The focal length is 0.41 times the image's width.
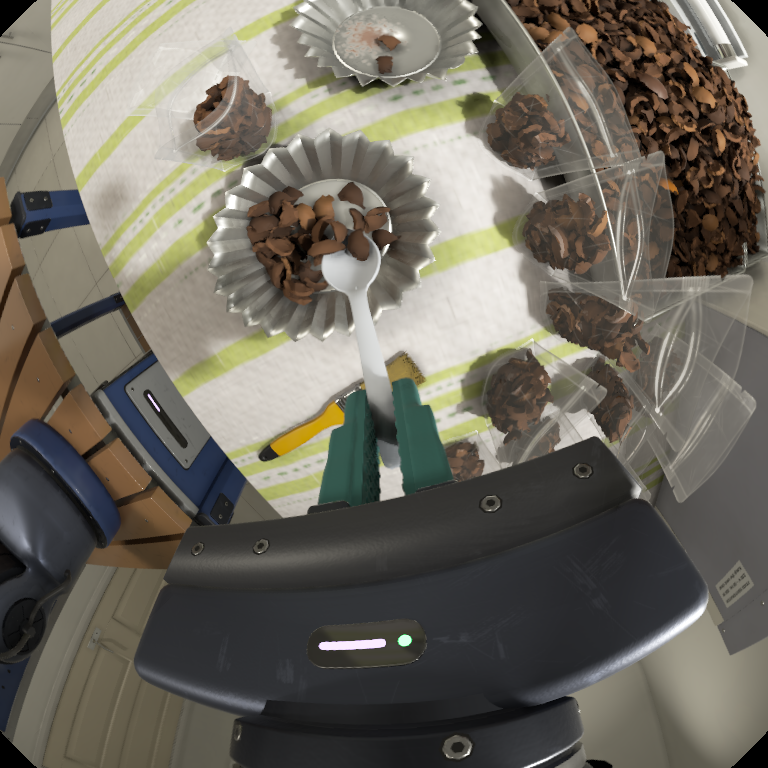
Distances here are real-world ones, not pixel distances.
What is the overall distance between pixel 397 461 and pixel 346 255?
130 millimetres

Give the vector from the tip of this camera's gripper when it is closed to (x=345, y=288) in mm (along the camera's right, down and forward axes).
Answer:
(-22, -63, 18)

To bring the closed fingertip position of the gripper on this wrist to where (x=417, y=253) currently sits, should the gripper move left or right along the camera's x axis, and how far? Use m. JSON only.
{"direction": "right", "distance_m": 0.023}

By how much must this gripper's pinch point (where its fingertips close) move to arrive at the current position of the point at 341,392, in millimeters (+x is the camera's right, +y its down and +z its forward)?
(-39, -1, 129)

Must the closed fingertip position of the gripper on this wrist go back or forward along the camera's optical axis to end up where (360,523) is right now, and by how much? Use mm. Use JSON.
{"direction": "back", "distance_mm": 92}

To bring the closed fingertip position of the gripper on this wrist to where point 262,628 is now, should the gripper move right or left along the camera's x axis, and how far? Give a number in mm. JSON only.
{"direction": "left", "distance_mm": 22}

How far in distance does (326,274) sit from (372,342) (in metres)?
0.06

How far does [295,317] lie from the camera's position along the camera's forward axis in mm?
223

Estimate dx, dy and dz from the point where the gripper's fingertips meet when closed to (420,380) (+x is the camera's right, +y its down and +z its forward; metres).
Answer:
(0.031, -0.012, 0.113)

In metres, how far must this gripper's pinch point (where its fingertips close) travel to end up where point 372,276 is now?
0.07

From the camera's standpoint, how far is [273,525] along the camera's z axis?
65mm

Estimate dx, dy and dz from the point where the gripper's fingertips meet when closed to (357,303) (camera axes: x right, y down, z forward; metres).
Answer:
(-0.014, -0.051, 0.007)

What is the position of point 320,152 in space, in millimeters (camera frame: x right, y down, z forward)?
(-43, -155, 166)

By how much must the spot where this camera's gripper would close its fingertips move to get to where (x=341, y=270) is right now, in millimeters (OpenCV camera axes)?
(-26, -78, 28)

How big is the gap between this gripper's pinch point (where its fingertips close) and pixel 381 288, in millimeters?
103

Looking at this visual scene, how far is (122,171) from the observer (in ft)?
0.56

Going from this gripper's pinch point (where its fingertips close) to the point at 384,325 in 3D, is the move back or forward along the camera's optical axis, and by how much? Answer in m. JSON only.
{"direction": "forward", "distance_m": 0.100}

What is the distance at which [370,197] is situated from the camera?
0.669 ft

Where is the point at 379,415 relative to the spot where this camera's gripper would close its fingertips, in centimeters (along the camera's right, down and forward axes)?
(-0.2, 0.5, -1.5)
